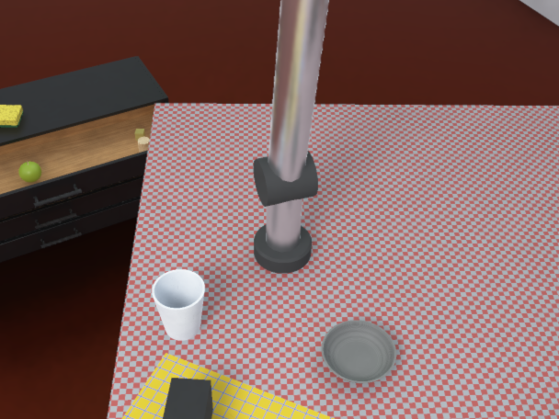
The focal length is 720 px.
The camera depth at the spot at (x=533, y=115) is 1.57m.
Seen from the camera, the spot at (x=145, y=82) lies at a depth of 2.30m.
The bowl near (x=359, y=351) is at a depth of 1.10m.
By my estimate, the cup near (x=179, y=295) is 1.13m from the camera.
Along the camera's viewing axis, the spot at (x=489, y=300) is 1.19m out.
The depth of the spot at (x=395, y=356) is 1.07m.
The segment joining the spot at (x=489, y=300) and the cup near (x=179, y=295) has a length of 0.51m.
From the camera's viewpoint, the farther of the spot at (x=361, y=325) and the spot at (x=255, y=116) is the spot at (x=255, y=116).
